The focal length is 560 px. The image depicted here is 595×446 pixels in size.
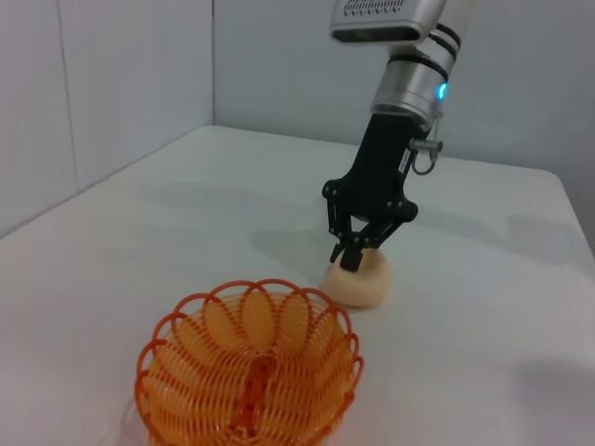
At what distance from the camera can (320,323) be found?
435 mm

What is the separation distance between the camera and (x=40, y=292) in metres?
0.487

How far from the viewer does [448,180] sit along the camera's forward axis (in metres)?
0.805

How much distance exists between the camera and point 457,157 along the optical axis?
89.4 cm

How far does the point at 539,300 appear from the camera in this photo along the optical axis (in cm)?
53.5

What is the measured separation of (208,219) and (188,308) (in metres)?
0.173

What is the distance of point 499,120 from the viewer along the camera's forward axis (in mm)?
855

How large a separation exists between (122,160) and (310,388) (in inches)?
17.51

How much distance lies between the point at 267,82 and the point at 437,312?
55.5 centimetres

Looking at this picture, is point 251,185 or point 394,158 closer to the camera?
point 394,158

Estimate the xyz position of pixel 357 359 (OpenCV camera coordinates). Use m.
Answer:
(0.050, 0.102, 0.432)

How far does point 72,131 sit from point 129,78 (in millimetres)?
118

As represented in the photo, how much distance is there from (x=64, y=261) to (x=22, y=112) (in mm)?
151

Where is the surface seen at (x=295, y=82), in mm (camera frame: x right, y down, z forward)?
(6, -232, 918)

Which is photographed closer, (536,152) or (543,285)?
(543,285)

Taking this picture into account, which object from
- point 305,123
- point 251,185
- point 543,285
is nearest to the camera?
point 543,285

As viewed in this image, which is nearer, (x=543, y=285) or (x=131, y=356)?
(x=131, y=356)

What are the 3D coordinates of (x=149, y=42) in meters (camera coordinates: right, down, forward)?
(-0.181, -0.234, 0.727)

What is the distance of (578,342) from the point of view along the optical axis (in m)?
0.481

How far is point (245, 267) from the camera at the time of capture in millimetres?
547

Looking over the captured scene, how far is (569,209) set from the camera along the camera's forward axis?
2.424 feet

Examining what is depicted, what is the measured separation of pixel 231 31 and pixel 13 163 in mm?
469

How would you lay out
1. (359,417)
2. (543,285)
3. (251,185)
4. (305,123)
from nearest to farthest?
(359,417) < (543,285) < (251,185) < (305,123)
